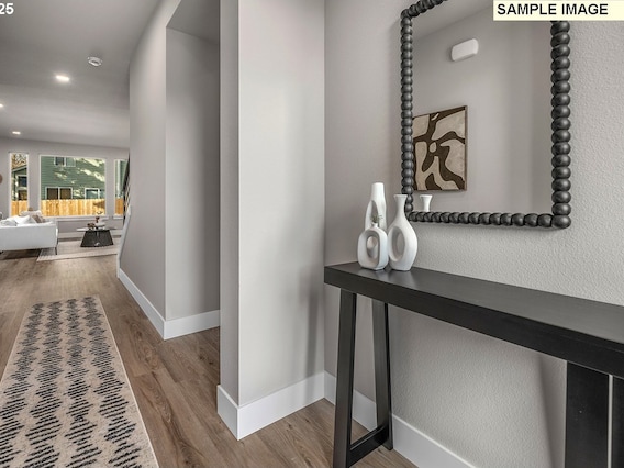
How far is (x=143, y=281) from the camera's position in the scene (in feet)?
11.1

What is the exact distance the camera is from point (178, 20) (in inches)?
97.4

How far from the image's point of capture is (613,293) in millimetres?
894

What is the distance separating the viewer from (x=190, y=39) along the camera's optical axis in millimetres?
2711

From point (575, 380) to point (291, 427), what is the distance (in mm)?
1261

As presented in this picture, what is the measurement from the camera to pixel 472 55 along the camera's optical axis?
3.78 feet

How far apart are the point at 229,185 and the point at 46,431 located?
1.39 metres

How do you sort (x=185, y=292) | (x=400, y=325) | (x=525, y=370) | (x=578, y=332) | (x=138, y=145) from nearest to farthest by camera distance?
(x=578, y=332), (x=525, y=370), (x=400, y=325), (x=185, y=292), (x=138, y=145)

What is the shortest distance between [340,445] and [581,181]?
121 cm

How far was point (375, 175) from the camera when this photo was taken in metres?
1.56

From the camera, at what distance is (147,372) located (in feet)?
7.06

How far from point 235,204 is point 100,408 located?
1254 mm

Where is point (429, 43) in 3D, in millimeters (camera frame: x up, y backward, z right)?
(707, -1285, 434)

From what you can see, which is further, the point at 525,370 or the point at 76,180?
the point at 76,180

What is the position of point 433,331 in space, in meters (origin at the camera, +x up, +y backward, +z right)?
(-0.38, -1.35, 0.47)

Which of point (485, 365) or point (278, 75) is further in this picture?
point (278, 75)

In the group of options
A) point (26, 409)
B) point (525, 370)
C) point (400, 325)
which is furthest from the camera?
point (26, 409)

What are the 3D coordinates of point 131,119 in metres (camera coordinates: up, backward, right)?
(1.30, -3.94, -2.04)

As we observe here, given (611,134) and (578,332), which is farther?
(611,134)

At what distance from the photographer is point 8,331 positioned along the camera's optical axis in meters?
2.79

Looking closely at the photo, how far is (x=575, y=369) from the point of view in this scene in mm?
767

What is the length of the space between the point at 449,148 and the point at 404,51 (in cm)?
43

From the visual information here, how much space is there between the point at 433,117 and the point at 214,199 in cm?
212
